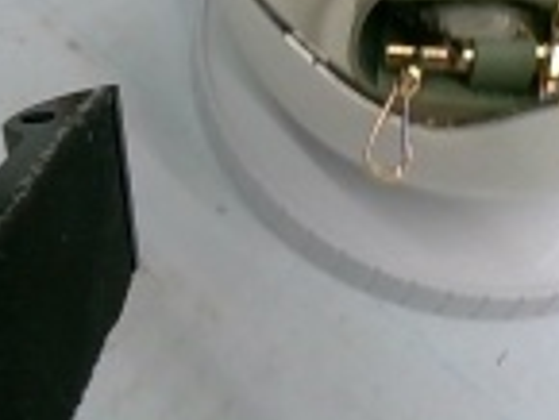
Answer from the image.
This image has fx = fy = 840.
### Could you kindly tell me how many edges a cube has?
Twelve edges

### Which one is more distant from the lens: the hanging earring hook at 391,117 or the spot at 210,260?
The spot at 210,260.

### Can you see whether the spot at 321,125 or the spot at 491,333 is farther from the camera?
The spot at 491,333.

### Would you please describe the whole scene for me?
A large, pale, rounded object with an opening sits on a light grey surface at the upper right. Inside the opening is a dark green and gold-coloured part, and a thin gold-coloured wire loop hangs over the rim. A black gripper finger reaches in from the left edge, and the picture is somewhat blurry.

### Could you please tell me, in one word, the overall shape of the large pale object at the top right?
Round

